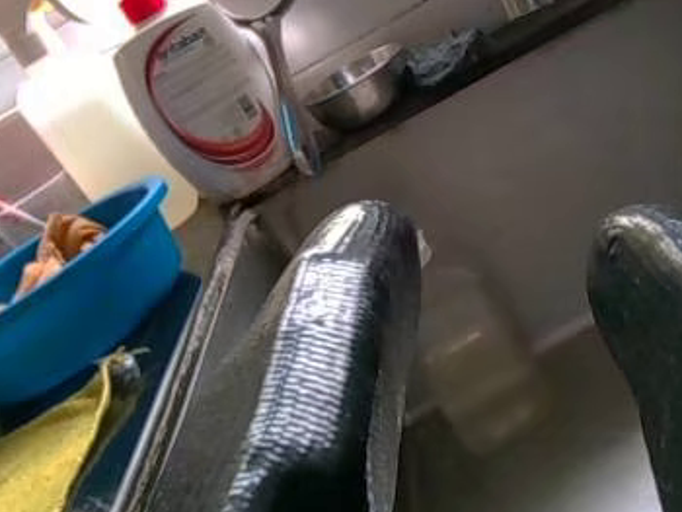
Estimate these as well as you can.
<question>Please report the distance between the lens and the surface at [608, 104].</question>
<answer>About 545 mm</answer>
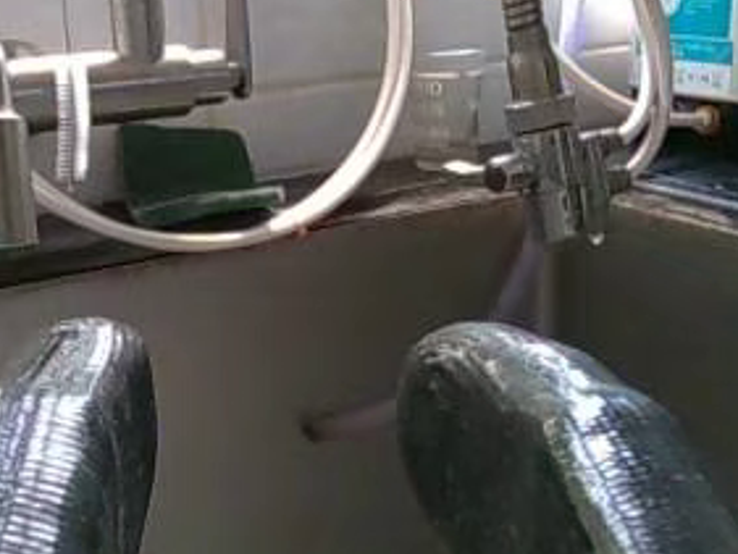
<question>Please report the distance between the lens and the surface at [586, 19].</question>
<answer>About 586 mm</answer>
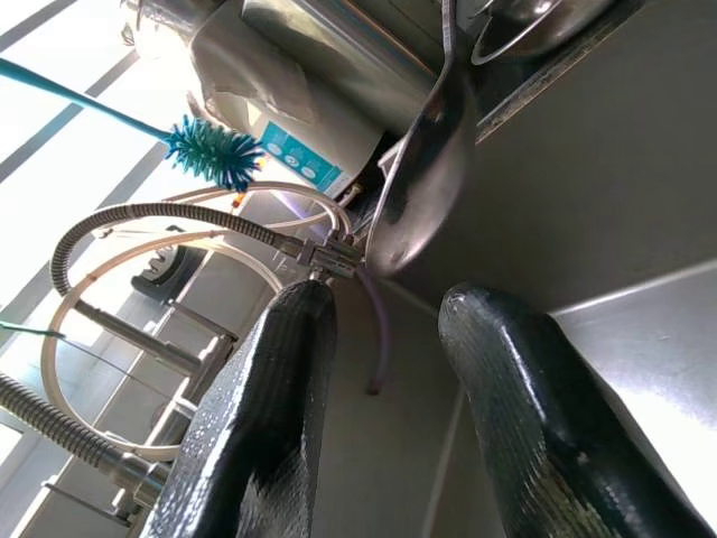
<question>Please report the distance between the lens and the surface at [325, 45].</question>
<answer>About 457 mm</answer>
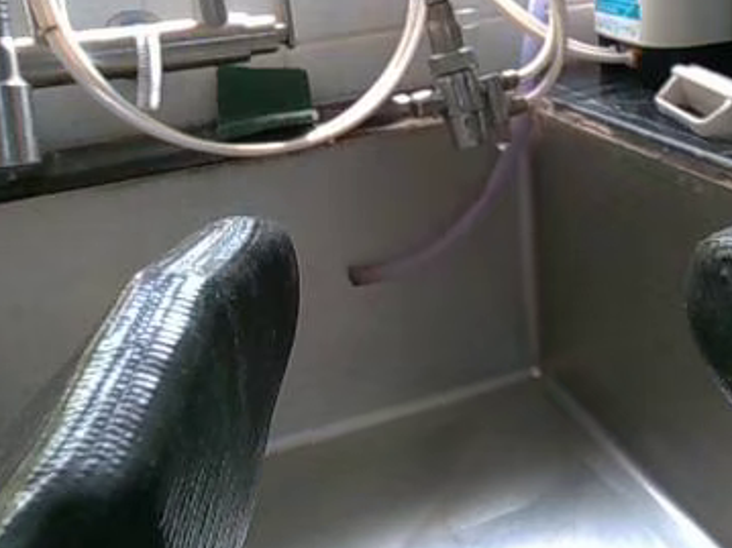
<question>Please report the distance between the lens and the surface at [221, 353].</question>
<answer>About 75 mm</answer>
